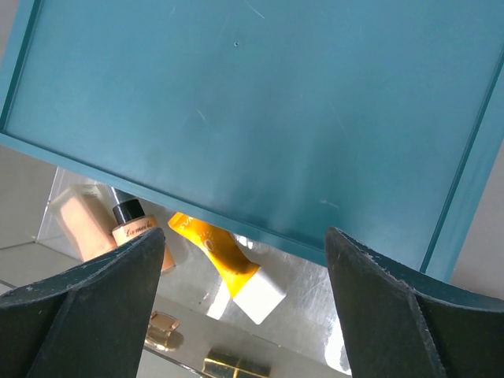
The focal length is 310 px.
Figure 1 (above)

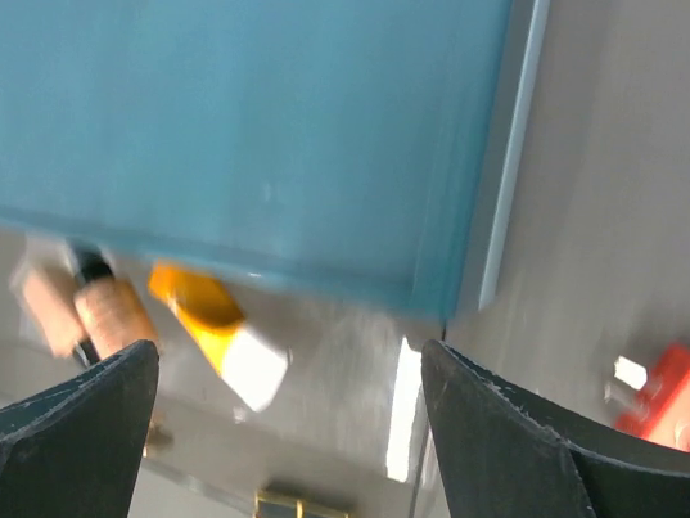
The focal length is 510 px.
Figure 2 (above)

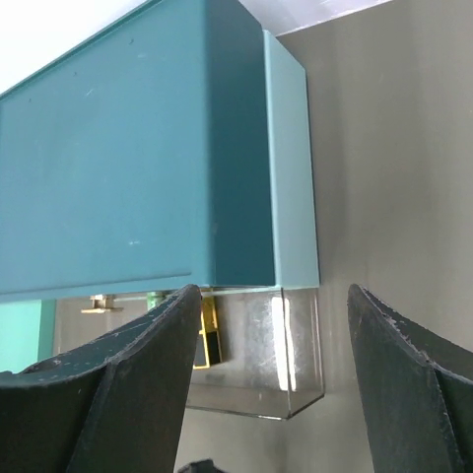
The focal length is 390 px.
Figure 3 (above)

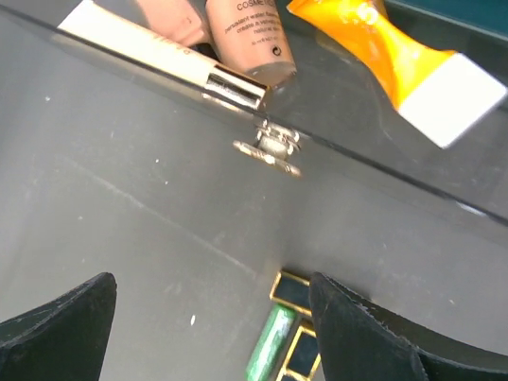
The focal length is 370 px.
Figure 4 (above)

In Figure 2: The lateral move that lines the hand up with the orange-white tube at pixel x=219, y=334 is 3.9 centimeters to the left.
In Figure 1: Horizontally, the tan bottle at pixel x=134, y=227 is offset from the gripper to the left.
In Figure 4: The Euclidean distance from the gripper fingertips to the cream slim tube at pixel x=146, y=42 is 13.1 centimeters.
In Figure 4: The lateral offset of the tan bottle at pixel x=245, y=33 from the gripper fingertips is 1.6 centimeters to the right.
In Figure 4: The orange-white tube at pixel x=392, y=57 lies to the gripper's right.
